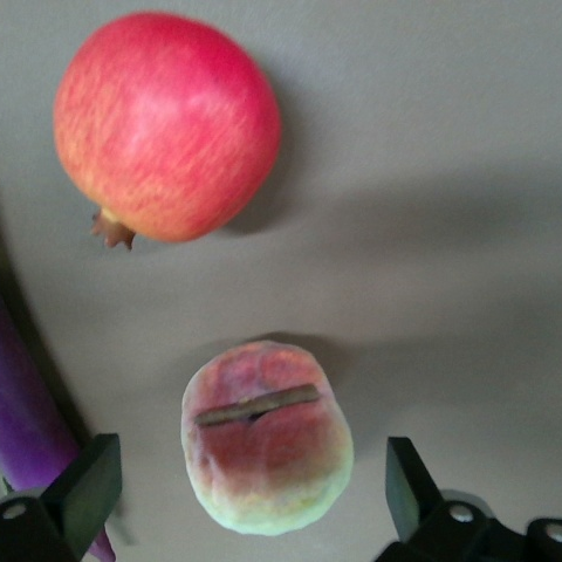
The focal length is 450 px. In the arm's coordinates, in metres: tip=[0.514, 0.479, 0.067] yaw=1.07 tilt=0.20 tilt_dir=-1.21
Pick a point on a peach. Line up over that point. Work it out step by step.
Peach: pixel (267, 439)
Where the gripper would land: (260, 438)
Gap right in the image: about 0.003 m
Gap up in the image: about -0.001 m
Image right, in the arm's axes = (cos(yaw), sin(yaw)) = (cos(1.07), sin(1.07)) = (0.480, 0.877)
Image up, in the arm's axes = (-sin(yaw), cos(yaw)) = (-0.877, 0.480)
Move = gap right * image right + gap up * image up = 0.003 * (0.480, 0.877) + (-0.001) * (-0.877, 0.480) = (0.002, 0.002) m
Target = tip + move = (0.514, 0.479) + (0.002, 0.002) = (0.516, 0.481) m
Length of the move = sqrt(0.002^2 + 0.002^2) = 0.003 m
Already lined up (within 0.02 m)? 0.003 < 0.02, so yes
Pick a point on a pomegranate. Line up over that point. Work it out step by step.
Pomegranate: pixel (169, 128)
Where the gripper would land: (260, 438)
Gap right in the image: about -0.022 m
Gap up in the image: about 0.110 m
Image right, in the arm's axes = (cos(yaw), sin(yaw)) = (cos(1.07), sin(1.07)) = (0.480, 0.877)
Image up, in the arm's axes = (-sin(yaw), cos(yaw)) = (-0.877, 0.480)
Move = gap right * image right + gap up * image up = -0.022 * (0.480, 0.877) + 0.110 * (-0.877, 0.480) = (-0.107, 0.034) m
Target = tip + move = (0.514, 0.479) + (-0.107, 0.034) = (0.407, 0.513) m
Length of the move = sqrt((-0.107)^2 + 0.034^2) = 0.112 m
Already lined up (within 0.02 m)? 0.112 >= 0.02, so no
